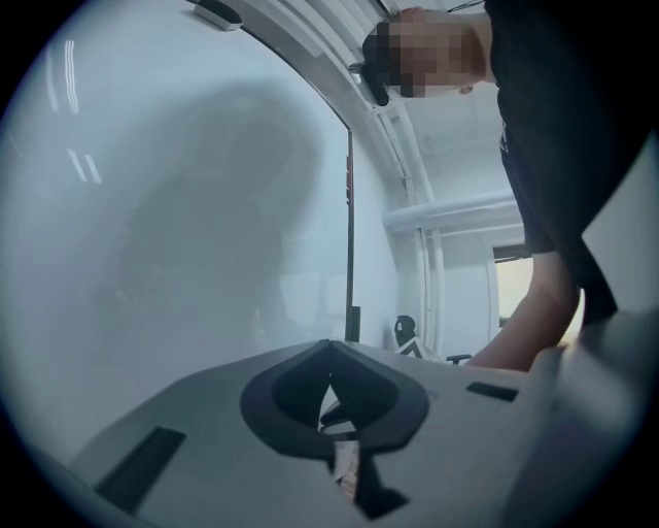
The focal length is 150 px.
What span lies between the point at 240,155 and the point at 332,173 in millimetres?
213

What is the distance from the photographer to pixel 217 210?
0.139 meters

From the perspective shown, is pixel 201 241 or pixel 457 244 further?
pixel 457 244

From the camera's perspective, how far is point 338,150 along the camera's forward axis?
1.185 ft

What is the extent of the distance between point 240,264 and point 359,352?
0.146 meters

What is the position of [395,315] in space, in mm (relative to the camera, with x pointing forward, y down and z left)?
(1728, 616, -790)

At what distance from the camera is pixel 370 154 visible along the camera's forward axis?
1.648m

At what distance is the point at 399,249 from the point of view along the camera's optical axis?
1971 mm

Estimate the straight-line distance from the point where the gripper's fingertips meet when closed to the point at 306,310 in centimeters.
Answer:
12.7

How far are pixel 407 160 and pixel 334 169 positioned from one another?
2020 millimetres

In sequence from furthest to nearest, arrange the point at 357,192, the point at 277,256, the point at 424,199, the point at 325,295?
1. the point at 424,199
2. the point at 357,192
3. the point at 325,295
4. the point at 277,256

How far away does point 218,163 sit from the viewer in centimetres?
13.7

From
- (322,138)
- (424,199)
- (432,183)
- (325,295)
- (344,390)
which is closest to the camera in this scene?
(344,390)

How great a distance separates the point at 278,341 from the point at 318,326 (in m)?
0.078

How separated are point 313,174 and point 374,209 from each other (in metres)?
1.343

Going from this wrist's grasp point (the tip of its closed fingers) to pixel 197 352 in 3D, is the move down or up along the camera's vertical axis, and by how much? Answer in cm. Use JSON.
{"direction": "down", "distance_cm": 3.1}

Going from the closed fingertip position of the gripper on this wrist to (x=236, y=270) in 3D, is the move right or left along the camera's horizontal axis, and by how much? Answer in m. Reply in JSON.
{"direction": "left", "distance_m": 0.109}

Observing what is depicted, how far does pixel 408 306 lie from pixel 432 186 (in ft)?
5.139

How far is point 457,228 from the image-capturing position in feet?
5.080

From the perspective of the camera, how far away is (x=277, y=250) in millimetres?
198

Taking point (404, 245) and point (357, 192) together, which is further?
point (404, 245)

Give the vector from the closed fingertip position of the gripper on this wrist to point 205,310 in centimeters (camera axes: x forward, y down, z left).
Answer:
(1.3, -0.8, 12.8)

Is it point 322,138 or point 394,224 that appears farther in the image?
point 394,224

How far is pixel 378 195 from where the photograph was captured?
164.1 centimetres

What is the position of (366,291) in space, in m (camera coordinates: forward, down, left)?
(1.146, 0.209, -0.273)

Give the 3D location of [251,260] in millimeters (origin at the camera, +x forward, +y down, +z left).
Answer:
(169, -4, 90)

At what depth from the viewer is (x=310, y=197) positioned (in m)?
0.259
